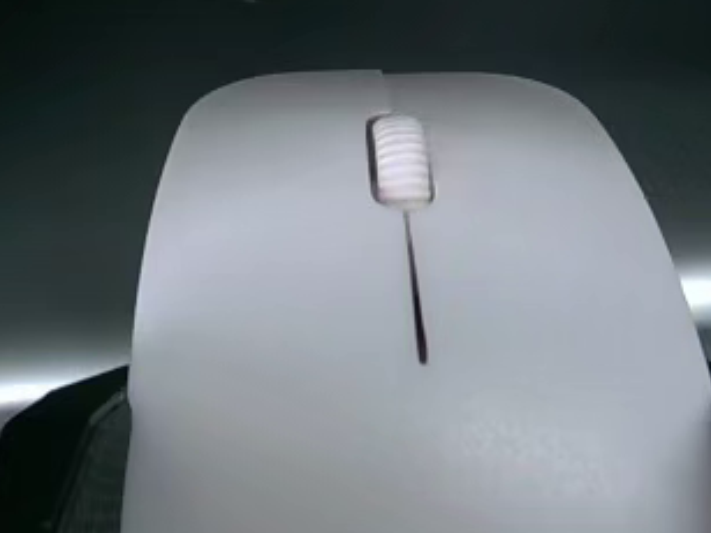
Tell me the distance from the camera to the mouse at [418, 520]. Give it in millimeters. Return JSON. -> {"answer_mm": 76}
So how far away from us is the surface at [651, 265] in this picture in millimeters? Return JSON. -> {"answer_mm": 93}
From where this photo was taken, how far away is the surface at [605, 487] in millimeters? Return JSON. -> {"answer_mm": 78}
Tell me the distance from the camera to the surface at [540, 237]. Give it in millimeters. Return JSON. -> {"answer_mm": 94}
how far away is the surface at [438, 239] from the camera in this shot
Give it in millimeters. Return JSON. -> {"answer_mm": 93}
